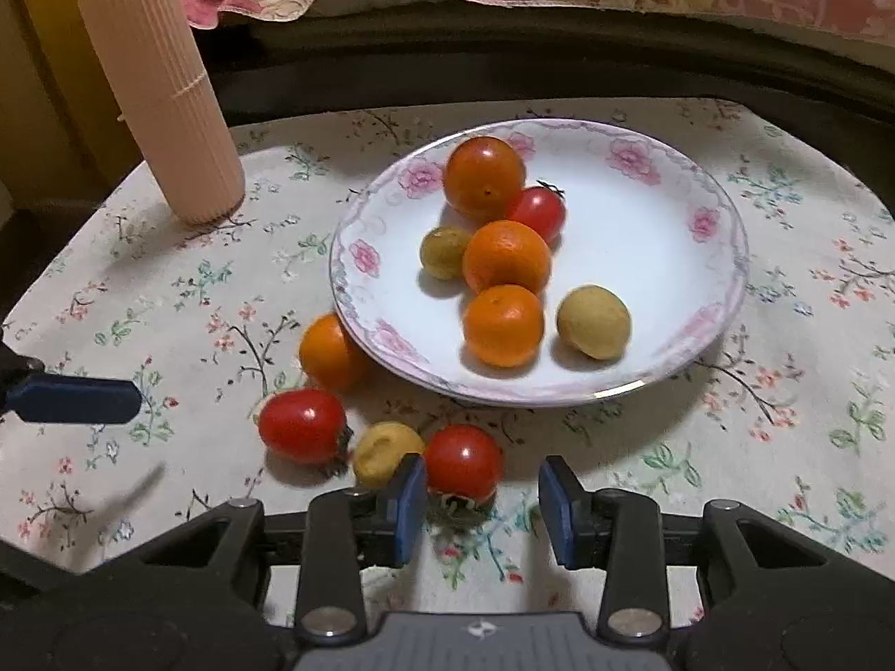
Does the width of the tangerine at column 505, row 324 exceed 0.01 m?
Yep
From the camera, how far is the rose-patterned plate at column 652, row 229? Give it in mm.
It's 240 mm away.
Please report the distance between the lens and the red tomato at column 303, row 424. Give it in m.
It's roughly 0.182 m from the lens.
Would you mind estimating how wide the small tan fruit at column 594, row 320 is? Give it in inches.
It measures about 1.1 in.
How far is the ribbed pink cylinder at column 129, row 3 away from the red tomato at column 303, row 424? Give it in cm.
roughly 24.5 cm
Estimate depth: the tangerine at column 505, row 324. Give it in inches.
About 7.5 in from the camera.
